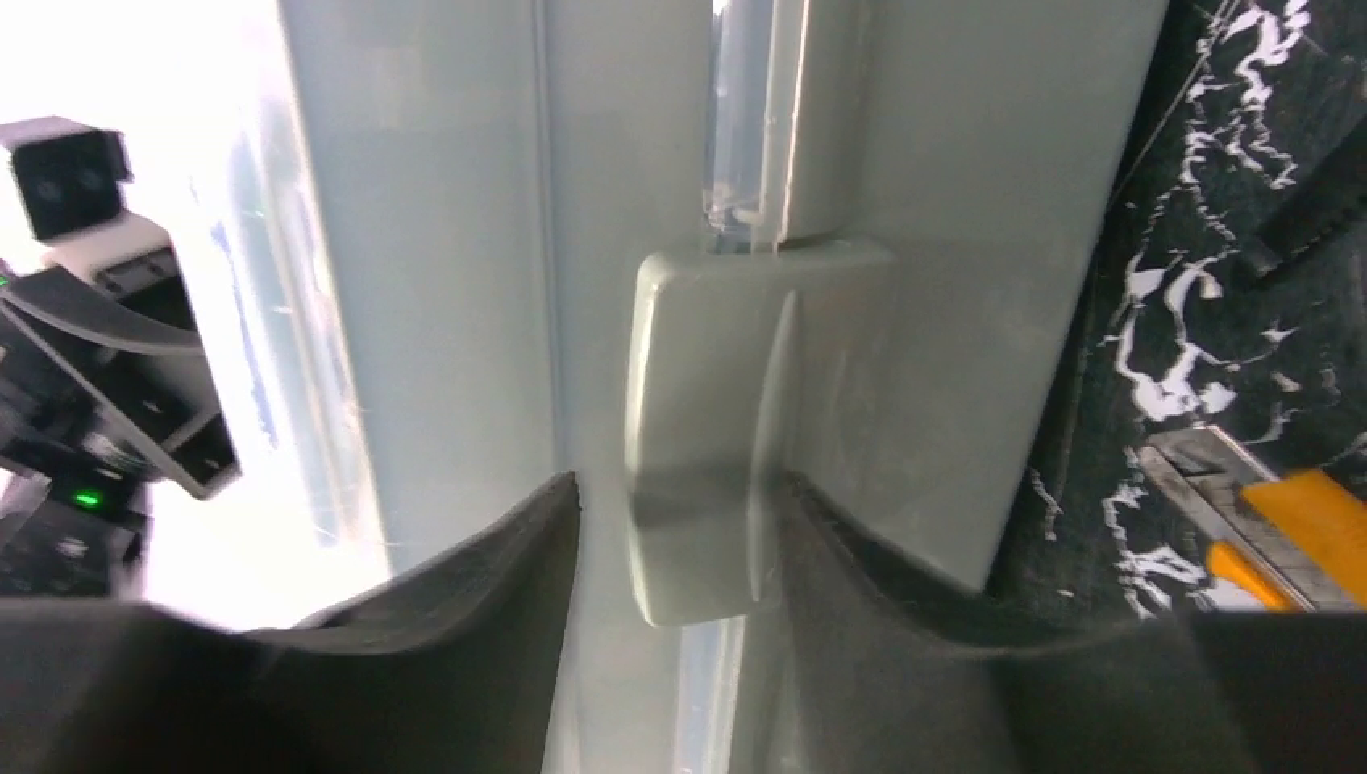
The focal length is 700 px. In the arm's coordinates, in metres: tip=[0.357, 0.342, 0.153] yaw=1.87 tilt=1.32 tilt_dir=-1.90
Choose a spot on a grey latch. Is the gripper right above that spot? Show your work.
Grey latch: pixel (711, 437)
Spot straight below the gripper: (655, 475)
Error right in the picture ≈ 0.009 m
Error up in the picture ≈ 0.011 m
Picture right, in the arm's axes = (cos(yaw), sin(yaw)) = (cos(1.87), sin(1.87)) = (-0.295, 0.956)
Picture up, in the arm's axes = (-sin(yaw), cos(yaw)) = (-0.956, -0.295)
Move = error right × picture right + error up × picture up = 0.009 × (-0.295, 0.956) + 0.011 × (-0.956, -0.295) = (-0.013, 0.005) m
Target = tip + move = (0.357, 0.342) + (-0.013, 0.005) = (0.344, 0.347) m
Length of the move = √((-0.013)² + 0.005²) = 0.014 m
Lined up (within 0.02 m)? 0.014 < 0.02, so yes
